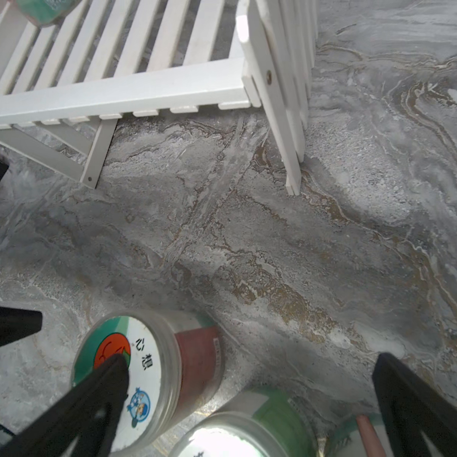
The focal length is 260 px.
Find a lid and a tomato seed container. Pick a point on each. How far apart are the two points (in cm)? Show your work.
Lid: pixel (119, 335), depth ~ 18.3 cm
Tomato seed container: pixel (167, 343), depth ~ 17.7 cm
Difference across the image ~ 3.7 cm
Depth difference = 18.3 - 17.7 = 0.6 cm
Straight-line distance = sqrt(difference across the image**2 + depth difference**2) = sqrt(3.7**2 + 0.6**2) = 3.7 cm
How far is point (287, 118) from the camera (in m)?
0.178
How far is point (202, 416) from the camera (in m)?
0.229
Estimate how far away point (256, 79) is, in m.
0.130
